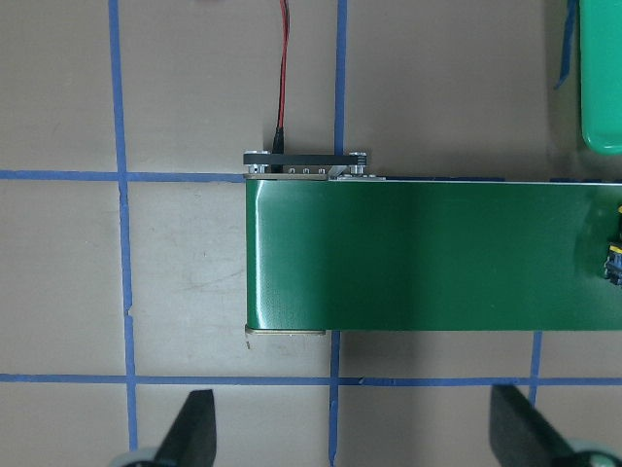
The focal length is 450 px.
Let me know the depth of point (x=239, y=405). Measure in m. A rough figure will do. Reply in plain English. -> 0.54 metres, roughly.
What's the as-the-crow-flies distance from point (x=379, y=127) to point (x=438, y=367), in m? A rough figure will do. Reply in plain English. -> They're about 0.29 metres apart.
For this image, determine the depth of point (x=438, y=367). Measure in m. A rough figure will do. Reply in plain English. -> I'd estimate 0.54 metres.
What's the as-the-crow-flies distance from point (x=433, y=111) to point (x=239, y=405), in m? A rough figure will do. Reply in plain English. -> About 0.41 metres.
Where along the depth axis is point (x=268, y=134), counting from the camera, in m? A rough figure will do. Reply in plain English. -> Maybe 0.49 metres.
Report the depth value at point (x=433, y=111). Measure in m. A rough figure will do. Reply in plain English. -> 0.49 metres, roughly.
